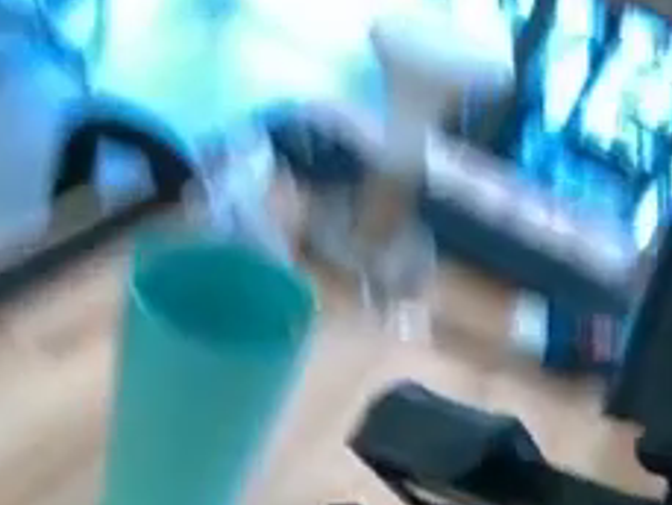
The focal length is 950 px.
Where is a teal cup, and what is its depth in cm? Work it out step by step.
Pixel: (218, 303)
Opposite edges: (115, 386), (276, 416)
Span in the image = √((276 - 115)² + (416 - 386)²) = 164 px
Physical span ≈ 6.6 cm
Distance = focal length · physical span / span in the image = 950 · 6.6 / 164 = 38.2 cm
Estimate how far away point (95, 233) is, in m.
0.577
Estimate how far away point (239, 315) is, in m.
0.402
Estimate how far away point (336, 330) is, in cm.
58.8
